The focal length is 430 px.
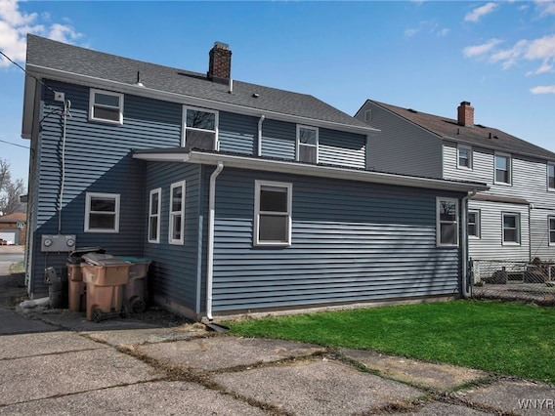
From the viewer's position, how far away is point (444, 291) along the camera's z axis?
453 inches

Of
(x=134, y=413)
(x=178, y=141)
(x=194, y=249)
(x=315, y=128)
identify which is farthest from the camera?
(x=315, y=128)

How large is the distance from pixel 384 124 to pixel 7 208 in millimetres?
62856

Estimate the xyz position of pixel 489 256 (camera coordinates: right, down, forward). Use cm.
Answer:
(890, 204, 1839)

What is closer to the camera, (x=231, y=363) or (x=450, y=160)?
(x=231, y=363)

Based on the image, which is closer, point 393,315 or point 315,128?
point 393,315

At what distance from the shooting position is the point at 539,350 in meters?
6.40

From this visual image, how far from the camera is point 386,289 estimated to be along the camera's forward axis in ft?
34.3

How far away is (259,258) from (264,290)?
662 mm

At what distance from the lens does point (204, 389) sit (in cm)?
456

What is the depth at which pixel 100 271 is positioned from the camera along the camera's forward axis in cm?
830

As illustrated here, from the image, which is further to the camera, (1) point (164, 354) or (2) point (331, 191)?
(2) point (331, 191)

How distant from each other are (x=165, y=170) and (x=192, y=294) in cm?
341

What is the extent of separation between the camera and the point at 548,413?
4103 mm

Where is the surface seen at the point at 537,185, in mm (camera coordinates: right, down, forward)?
(12872, -1136, 21690)

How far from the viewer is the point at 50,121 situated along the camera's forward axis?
1076 centimetres

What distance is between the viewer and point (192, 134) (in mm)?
12900

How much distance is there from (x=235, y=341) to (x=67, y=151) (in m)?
7.28

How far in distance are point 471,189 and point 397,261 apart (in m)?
3.14

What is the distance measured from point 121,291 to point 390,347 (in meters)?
5.39

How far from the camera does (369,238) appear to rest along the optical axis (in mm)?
10231

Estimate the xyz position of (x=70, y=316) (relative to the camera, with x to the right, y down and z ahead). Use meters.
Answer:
(-4.24, 2.24, 8.69)

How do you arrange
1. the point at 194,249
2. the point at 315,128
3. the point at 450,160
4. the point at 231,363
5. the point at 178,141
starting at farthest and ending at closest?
the point at 450,160 > the point at 315,128 > the point at 178,141 > the point at 194,249 > the point at 231,363
